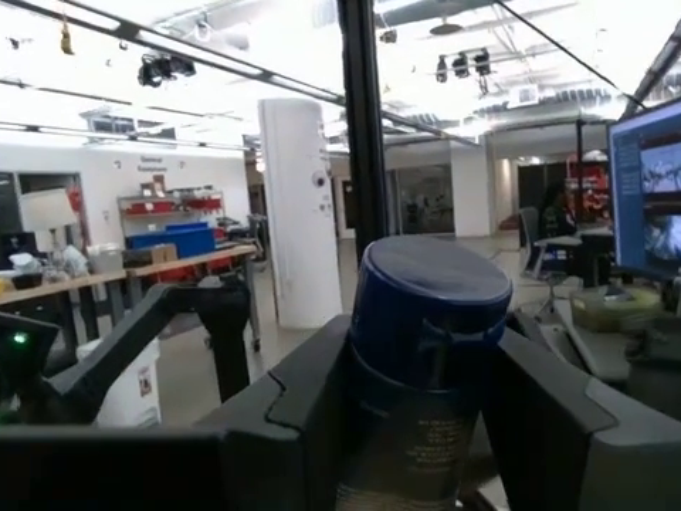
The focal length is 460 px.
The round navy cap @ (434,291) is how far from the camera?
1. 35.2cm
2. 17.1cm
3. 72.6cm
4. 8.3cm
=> 4
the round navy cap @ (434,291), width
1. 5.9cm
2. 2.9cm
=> 2
